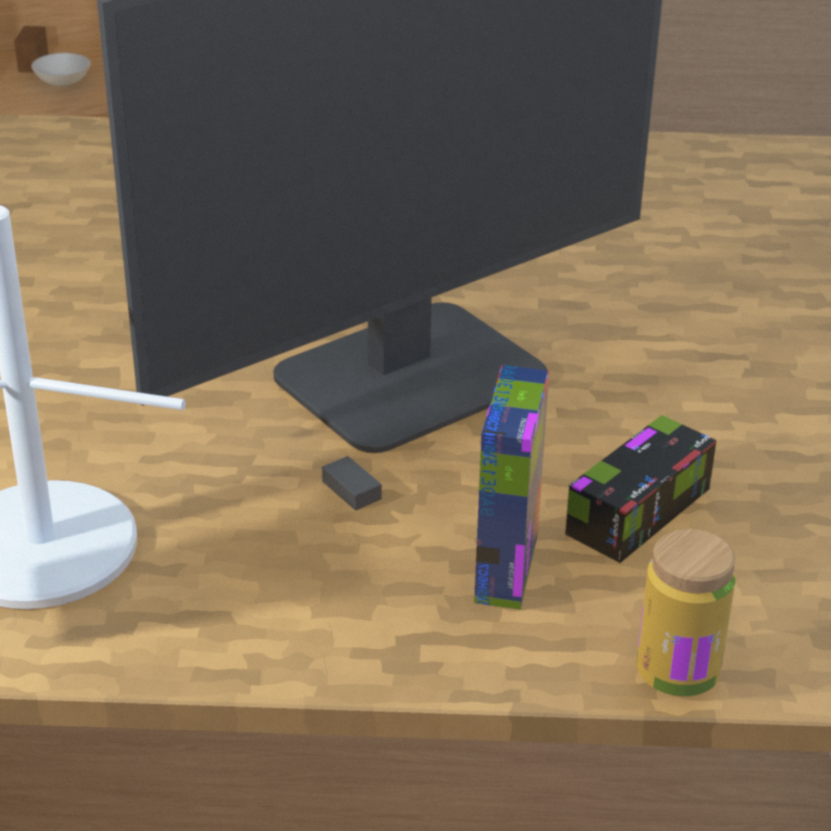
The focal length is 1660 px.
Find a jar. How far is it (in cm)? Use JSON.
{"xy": [685, 612], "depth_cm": 116.5}
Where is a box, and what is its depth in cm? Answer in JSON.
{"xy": [510, 486], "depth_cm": 122.8}
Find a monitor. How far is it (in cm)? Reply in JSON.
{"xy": [361, 185], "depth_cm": 140.5}
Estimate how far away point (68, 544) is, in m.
1.33
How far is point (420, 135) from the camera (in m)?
1.42
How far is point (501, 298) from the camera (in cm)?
168.3
